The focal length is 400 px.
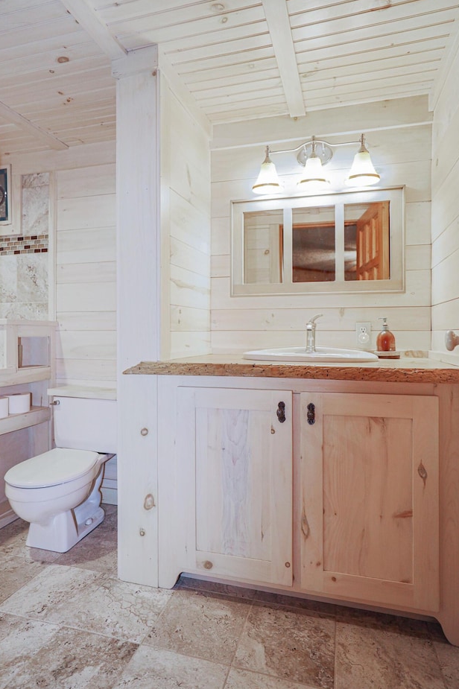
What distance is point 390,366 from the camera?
139 cm

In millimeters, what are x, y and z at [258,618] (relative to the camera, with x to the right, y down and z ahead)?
(108, 1008, 1471)

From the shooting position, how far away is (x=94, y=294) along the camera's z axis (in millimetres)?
2431

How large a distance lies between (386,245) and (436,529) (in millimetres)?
1277

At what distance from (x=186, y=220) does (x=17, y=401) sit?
4.46ft

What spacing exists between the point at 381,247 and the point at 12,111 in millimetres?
1997

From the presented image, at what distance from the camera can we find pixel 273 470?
1.48 metres

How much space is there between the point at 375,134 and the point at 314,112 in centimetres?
34

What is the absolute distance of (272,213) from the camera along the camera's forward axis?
6.94ft

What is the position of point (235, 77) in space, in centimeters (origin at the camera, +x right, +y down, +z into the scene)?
(3, -118, 174)

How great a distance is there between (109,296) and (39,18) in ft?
4.35

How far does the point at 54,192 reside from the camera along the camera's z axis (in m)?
2.47

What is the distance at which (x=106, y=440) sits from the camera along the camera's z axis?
2148mm

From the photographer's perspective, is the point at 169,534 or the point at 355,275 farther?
the point at 355,275

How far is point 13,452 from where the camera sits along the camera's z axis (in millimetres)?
2400

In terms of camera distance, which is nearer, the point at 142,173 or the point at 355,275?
the point at 142,173

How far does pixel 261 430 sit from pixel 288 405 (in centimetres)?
14

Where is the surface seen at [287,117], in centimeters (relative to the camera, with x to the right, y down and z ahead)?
(31, -119, 207)

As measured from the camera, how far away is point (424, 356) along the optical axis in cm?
192

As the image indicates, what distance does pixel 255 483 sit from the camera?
150 cm
